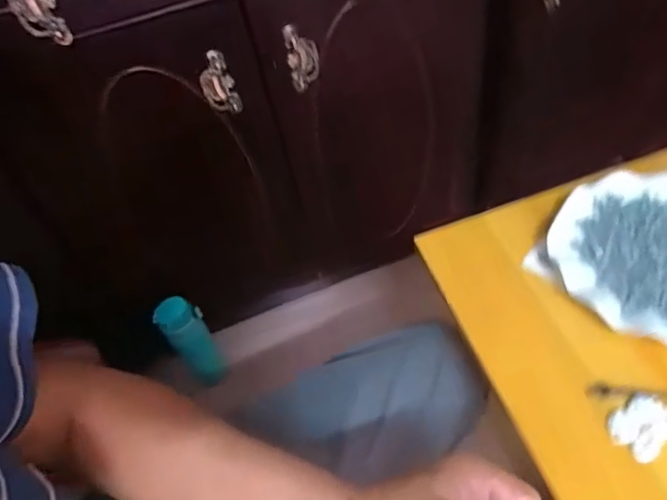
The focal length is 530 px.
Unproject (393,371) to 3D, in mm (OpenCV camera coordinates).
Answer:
(58, 116, 495)

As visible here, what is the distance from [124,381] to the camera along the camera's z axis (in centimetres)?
39.2

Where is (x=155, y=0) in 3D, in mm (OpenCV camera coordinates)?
(-192, -271, 603)

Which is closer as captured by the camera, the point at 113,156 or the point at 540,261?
the point at 540,261

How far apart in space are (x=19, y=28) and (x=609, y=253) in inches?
24.34

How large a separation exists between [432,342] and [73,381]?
0.992 feet

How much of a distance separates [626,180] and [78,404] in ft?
1.70

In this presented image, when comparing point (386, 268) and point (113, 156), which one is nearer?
point (113, 156)

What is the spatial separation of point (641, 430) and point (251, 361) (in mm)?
772

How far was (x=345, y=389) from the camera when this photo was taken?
0.51m

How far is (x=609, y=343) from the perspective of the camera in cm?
43.1

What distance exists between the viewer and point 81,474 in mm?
352

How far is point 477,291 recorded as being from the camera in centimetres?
49.8

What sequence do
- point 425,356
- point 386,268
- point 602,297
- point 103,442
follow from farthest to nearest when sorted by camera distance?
point 386,268
point 425,356
point 602,297
point 103,442

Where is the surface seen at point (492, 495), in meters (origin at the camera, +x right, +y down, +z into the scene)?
(0.098, 0.151, 0.315)

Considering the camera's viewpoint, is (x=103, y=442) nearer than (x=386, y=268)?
Yes

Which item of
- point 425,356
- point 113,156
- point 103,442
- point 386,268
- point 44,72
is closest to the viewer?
point 103,442

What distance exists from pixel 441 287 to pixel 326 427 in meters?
0.17

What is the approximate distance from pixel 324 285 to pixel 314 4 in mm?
559

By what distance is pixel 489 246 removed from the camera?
0.52 meters

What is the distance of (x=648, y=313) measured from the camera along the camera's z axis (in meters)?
0.44

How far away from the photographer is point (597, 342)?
0.43 metres

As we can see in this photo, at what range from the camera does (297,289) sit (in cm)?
110.9
